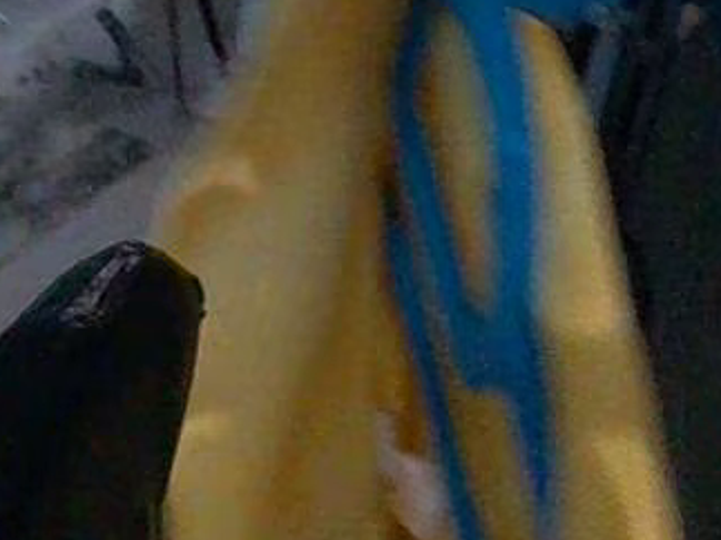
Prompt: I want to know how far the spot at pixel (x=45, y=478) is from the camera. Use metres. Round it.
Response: Roughly 0.07 m from the viewpoint.

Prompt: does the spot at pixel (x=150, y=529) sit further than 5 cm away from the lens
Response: yep

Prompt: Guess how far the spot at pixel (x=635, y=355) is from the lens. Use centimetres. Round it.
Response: Somewhere near 15 cm.

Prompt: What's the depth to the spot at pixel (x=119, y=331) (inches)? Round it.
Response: I'd say 3 in.

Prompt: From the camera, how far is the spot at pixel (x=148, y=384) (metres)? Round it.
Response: Close to 0.09 m.

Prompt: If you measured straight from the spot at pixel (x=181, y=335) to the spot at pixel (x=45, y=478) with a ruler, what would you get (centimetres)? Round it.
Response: Close to 3 cm.

